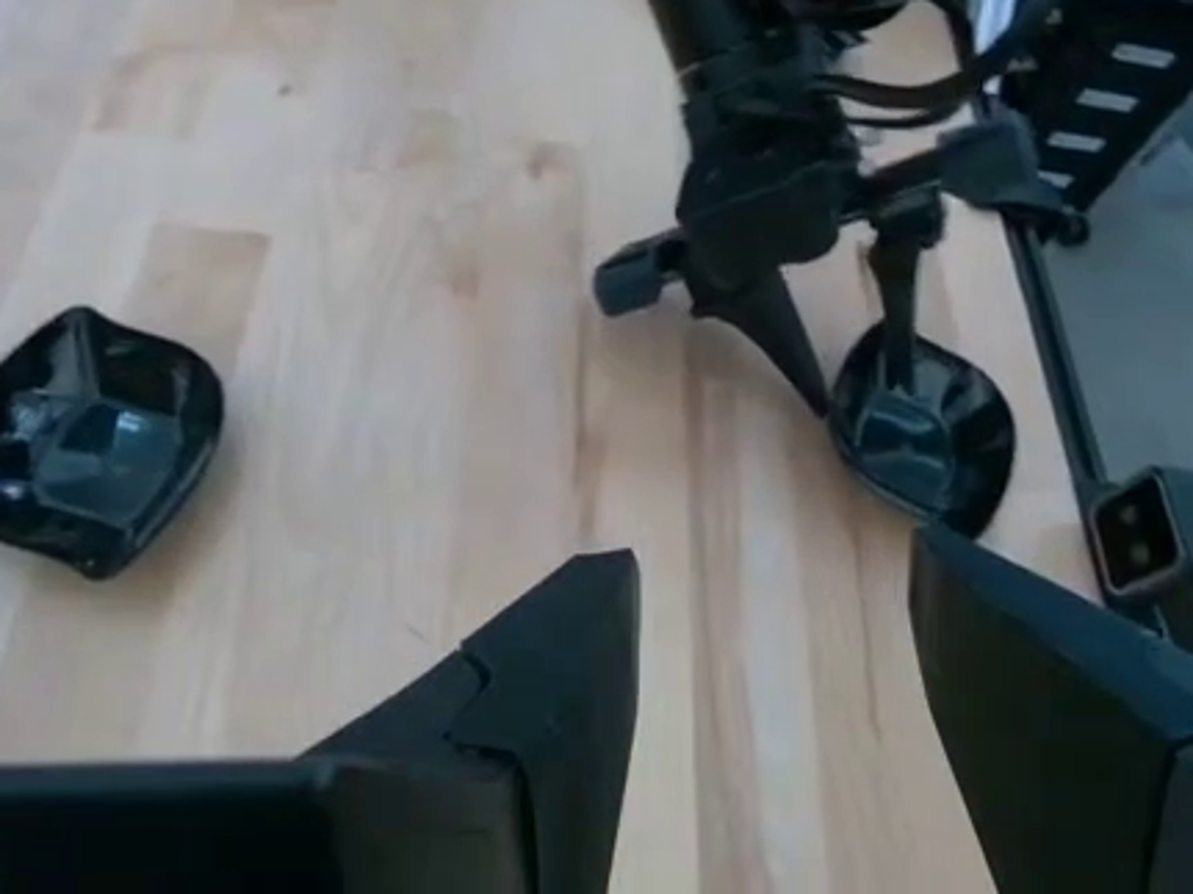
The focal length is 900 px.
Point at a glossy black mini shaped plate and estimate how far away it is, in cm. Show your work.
Pixel: (81, 441)
Edge pixels: (29, 548), (138, 330)
Apparent span = sqrt((138 - 29)^2 + (548 - 330)^2) = 244 px
Physical span ≈ 8.7 cm
Depth = focal length * physical span / apparent span = 900 * 8.7 / 244 = 32.1 cm
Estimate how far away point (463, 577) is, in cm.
33.7
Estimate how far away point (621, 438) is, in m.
0.381
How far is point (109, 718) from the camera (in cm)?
29.0
